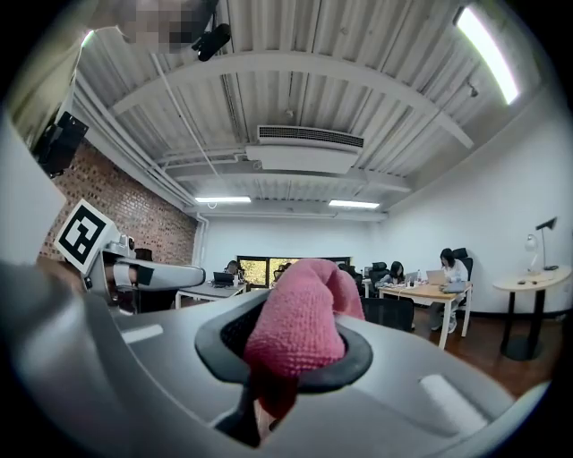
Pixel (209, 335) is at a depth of 4.8 centimetres.
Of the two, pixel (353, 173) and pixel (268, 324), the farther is pixel (353, 173).
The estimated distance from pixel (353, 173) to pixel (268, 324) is 248.7 centimetres.
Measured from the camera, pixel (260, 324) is 6.8 centimetres away.
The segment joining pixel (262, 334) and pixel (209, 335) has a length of 2.8 centimetres.
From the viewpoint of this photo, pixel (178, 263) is 287.3 centimetres away.
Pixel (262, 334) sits 6.2 centimetres from the camera.
